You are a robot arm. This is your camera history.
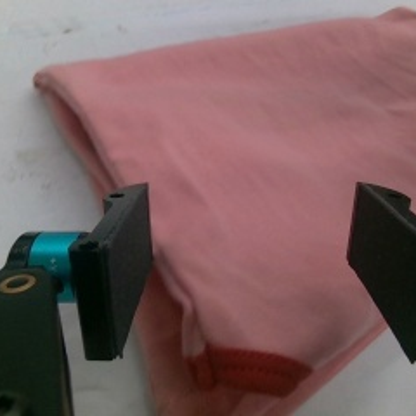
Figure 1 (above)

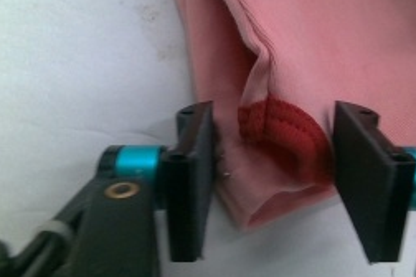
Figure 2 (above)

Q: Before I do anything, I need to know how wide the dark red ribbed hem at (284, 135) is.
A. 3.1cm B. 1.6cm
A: B.
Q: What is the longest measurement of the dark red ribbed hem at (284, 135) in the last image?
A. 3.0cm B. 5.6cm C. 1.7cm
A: A.
